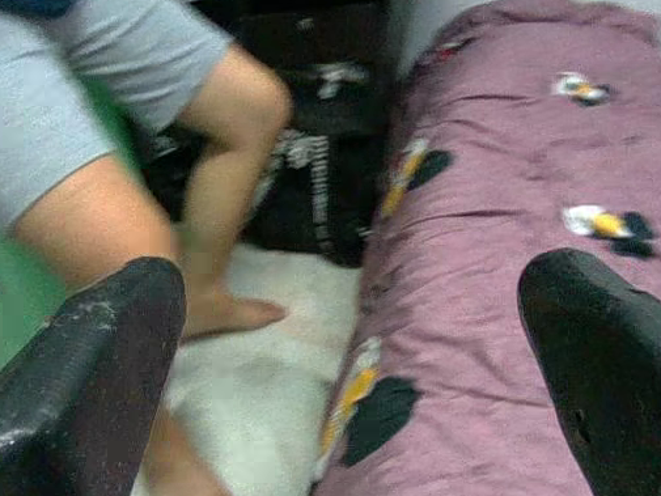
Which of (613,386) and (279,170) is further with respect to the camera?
(279,170)

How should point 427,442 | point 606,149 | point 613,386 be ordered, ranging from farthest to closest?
point 606,149 → point 427,442 → point 613,386

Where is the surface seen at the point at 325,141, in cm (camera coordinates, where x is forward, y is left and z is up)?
(113.5, 1.3, 22.5)

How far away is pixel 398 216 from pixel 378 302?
0.186 metres

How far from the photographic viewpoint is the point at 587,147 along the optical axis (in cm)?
90.3

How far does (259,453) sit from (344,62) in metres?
0.777

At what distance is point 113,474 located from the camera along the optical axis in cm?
7.0

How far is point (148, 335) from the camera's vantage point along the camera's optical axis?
0.083 meters

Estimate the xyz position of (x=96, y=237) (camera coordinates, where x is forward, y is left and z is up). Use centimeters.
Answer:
(51.4, 22.8, 1.0)

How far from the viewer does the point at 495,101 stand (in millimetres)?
1009

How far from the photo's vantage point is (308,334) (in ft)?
3.623

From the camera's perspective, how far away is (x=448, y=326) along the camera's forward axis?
57.2cm

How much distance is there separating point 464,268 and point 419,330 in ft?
0.401

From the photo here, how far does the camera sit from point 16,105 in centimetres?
51.8

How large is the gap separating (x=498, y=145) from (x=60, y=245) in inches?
26.78

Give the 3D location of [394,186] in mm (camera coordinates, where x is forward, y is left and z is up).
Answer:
(987, -116, 113)

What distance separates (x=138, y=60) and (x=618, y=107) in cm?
88.0

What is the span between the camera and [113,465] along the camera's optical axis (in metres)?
0.070

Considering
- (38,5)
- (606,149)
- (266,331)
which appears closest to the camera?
(38,5)

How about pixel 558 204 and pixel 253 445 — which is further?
pixel 253 445

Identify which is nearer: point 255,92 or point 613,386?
point 613,386

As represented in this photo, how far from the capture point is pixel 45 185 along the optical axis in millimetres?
510

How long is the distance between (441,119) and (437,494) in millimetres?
712
